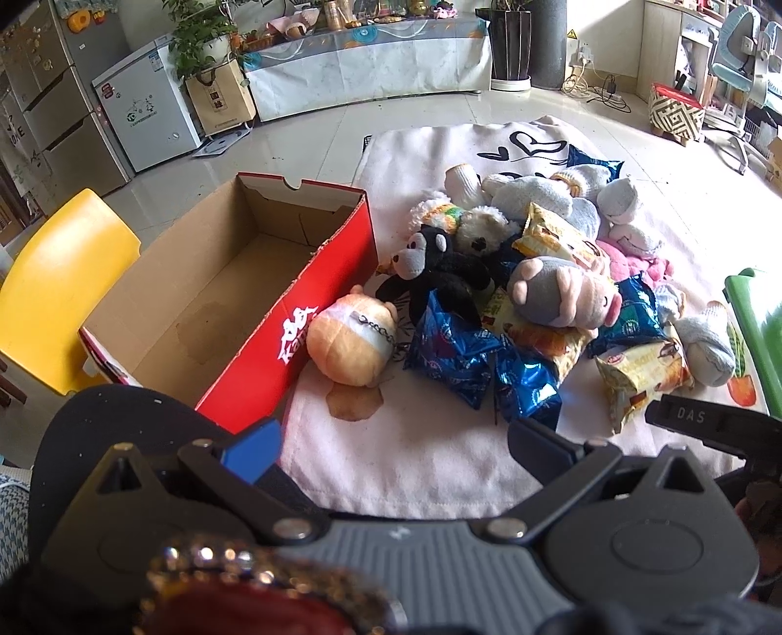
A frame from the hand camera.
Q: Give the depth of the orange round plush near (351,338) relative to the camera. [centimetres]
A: 34.0 cm.
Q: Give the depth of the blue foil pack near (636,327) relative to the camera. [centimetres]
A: 31.4 cm.
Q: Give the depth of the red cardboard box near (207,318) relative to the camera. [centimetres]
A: 44.3 cm.
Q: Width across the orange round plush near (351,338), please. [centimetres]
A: It measures about 8.4 cm.
